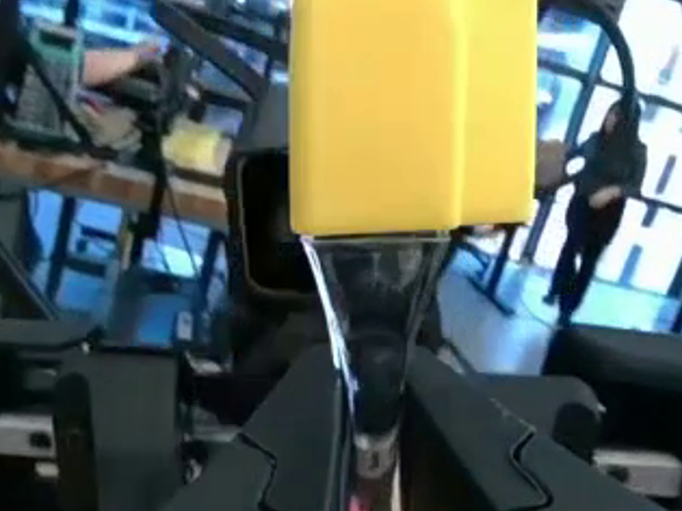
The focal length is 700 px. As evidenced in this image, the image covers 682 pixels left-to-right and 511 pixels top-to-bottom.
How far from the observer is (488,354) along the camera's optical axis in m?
3.590

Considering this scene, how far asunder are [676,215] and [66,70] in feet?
12.516

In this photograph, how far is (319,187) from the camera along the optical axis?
82mm

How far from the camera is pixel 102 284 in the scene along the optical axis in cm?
274.9

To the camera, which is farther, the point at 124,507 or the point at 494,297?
the point at 494,297

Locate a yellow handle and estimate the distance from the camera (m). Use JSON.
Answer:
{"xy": [410, 55], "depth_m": 0.079}

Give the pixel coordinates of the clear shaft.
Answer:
[362,388]

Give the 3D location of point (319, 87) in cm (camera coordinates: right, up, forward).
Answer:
(-0.3, 1.9, 8.0)

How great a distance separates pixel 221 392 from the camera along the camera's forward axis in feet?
0.584

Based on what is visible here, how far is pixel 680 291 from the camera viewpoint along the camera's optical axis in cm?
430.9

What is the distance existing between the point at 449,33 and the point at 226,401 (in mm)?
124

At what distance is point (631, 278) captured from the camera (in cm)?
440.5

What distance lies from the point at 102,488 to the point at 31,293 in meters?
0.406

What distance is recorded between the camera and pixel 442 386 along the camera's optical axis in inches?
3.50

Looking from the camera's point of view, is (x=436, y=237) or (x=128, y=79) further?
(x=128, y=79)

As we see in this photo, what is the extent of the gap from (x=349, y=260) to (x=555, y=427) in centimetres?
8.7

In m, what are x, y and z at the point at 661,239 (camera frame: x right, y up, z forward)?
(1.937, 0.097, 4.361)

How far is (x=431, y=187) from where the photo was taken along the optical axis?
0.082 metres

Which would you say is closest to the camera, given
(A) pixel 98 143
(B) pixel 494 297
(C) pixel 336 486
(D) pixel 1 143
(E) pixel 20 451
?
(C) pixel 336 486
